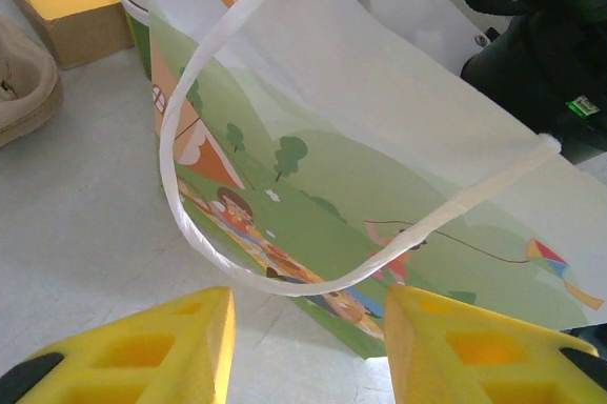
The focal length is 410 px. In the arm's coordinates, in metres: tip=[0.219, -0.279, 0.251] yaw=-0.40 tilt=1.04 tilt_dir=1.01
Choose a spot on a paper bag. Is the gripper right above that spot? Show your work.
Paper bag: at (396, 173)
Where the gripper would land: (219, 377)
Error right in the image ≈ 0.030 m
Error up in the image ≈ 0.043 m
Image right, in the arm's axes = (cos(yaw), sin(yaw)) = (cos(-0.40), sin(-0.40)) = (0.921, -0.389)
Image up, in the arm's axes = (-sin(yaw), cos(yaw)) = (0.389, 0.921)
Move = error right × image right + error up × image up = 0.030 × (0.921, -0.389) + 0.043 × (0.389, 0.921) = (0.044, 0.028) m
New position = tip + move = (0.219, -0.279) + (0.044, 0.028) = (0.263, -0.251) m
Length of the move = √(0.044² + 0.028²) = 0.052 m
Lined up (within 0.02 m)? 0.052 ≥ 0.02, so no
